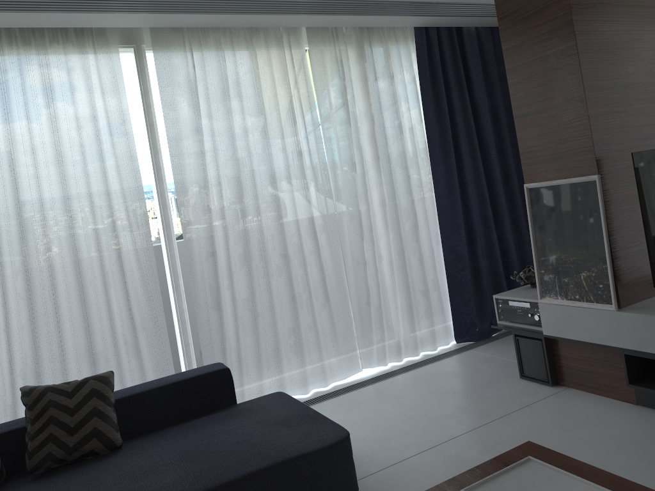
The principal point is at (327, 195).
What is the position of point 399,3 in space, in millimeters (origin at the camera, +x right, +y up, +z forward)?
(491, 1307, 3853)

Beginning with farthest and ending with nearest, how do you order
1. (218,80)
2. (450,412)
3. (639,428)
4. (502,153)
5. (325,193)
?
(502,153), (325,193), (218,80), (450,412), (639,428)

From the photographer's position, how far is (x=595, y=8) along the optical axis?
119 inches

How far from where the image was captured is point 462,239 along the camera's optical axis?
15.0ft

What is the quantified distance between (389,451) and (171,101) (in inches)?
95.8

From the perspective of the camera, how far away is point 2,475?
2.45m

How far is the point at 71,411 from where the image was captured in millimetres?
2577

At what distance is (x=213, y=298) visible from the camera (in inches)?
143

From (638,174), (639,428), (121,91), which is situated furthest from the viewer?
(121,91)

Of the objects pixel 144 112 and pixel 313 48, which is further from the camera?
pixel 313 48

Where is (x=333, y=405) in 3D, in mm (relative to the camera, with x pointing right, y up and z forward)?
(39, -1344, 3605)

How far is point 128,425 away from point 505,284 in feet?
10.3

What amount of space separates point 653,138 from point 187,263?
2943mm

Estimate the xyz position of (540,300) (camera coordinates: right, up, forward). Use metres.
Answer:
(1.25, -0.62, 3.31)

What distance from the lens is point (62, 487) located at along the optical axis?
225cm

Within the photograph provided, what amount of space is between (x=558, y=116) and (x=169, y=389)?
2524 millimetres

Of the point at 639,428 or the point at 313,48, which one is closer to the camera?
the point at 639,428

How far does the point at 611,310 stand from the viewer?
2904 mm

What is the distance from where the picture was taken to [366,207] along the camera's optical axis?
4.22m

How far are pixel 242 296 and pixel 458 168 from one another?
210 centimetres

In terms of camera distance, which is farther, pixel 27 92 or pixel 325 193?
pixel 325 193

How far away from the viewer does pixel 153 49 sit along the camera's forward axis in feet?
11.8

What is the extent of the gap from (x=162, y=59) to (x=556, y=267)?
272 cm
